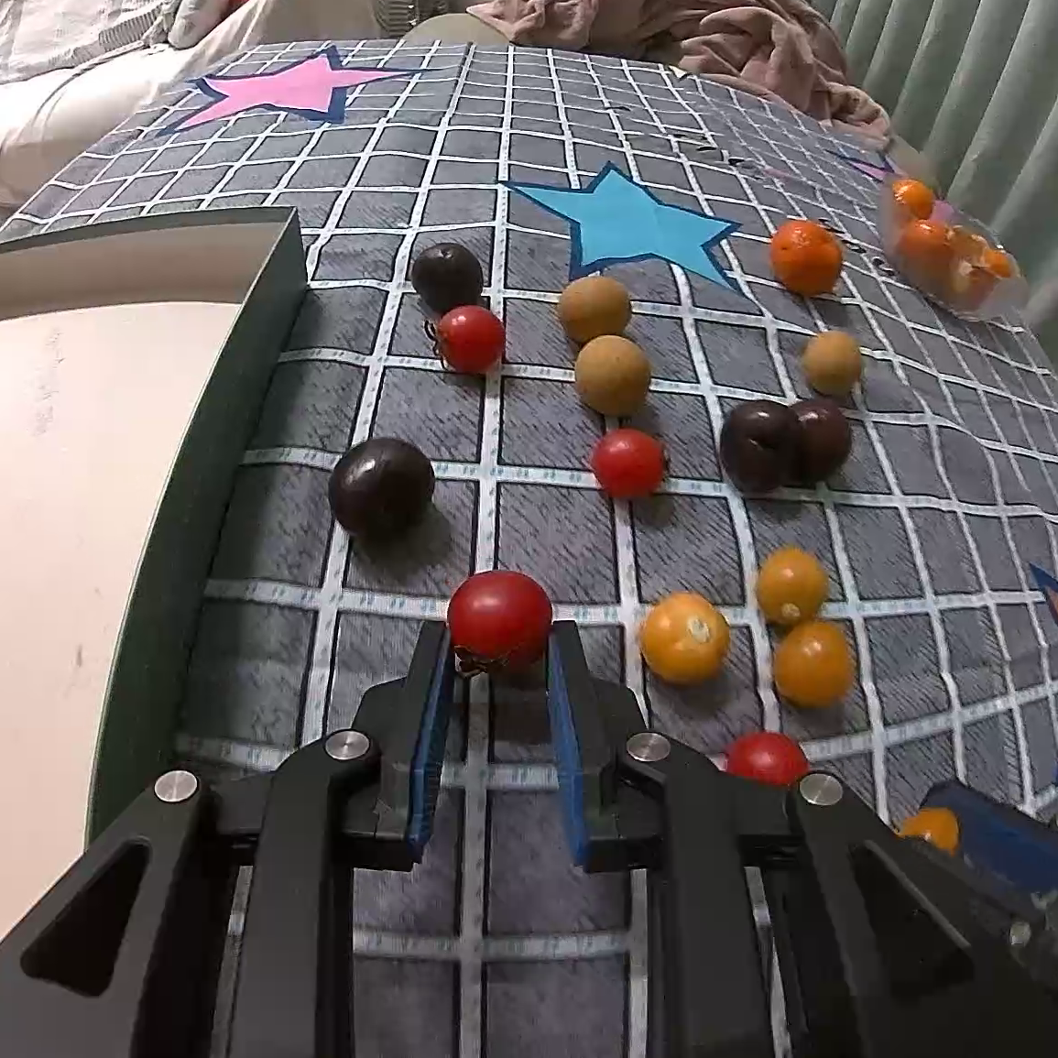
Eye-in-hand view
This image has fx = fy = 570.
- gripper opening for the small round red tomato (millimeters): 22
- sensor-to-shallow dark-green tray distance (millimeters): 126
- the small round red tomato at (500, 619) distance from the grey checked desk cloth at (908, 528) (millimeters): 164
